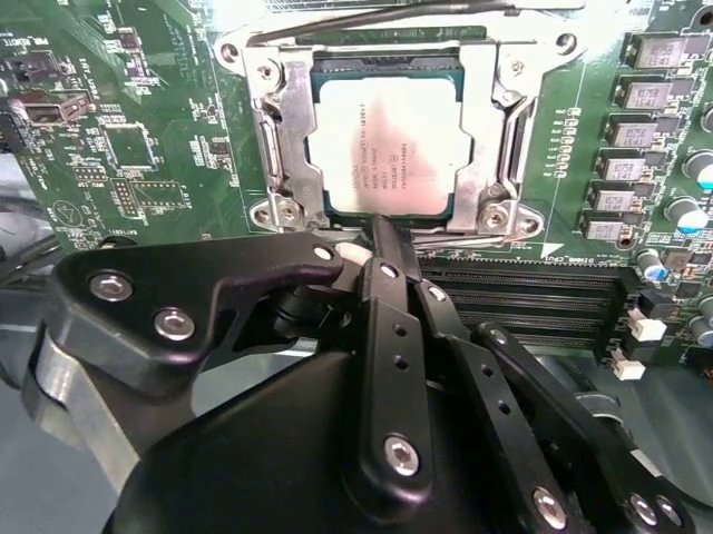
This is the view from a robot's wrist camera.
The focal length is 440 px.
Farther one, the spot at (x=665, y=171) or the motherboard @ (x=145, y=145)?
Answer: the motherboard @ (x=145, y=145)
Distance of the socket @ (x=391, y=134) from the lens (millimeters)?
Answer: roughly 131 mm
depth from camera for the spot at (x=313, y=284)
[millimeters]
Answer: roughly 107 mm
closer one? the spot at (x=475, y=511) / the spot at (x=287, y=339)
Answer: the spot at (x=475, y=511)
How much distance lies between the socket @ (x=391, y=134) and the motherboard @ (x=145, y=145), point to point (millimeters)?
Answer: roughly 89 mm
